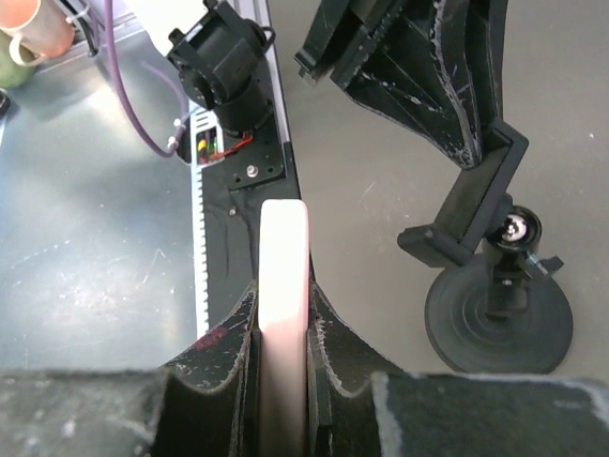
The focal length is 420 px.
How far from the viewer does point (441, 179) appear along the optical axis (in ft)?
1.379

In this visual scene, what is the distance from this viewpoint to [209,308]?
433mm

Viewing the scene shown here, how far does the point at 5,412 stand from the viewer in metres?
0.031

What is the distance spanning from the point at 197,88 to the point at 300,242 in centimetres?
35.0

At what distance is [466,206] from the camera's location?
0.209 meters

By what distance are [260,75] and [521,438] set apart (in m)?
0.558

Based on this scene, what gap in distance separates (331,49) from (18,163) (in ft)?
2.049

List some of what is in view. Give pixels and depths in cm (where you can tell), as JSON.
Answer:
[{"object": "stand", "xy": [491, 292]}, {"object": "phone", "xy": [283, 283], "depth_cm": 9.9}]

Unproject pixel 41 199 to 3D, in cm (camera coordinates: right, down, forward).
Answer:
(-36.8, -4.0, 57.7)

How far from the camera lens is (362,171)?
45.1cm

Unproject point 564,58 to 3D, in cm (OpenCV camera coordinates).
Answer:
(26.9, -17.6, 43.4)

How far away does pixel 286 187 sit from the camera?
0.469m

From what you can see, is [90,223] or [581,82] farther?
[90,223]

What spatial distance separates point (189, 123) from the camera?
0.554 meters

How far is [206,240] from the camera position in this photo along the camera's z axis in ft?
1.533

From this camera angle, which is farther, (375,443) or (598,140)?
(598,140)

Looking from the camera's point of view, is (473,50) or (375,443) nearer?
(375,443)

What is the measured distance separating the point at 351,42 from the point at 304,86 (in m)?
0.360
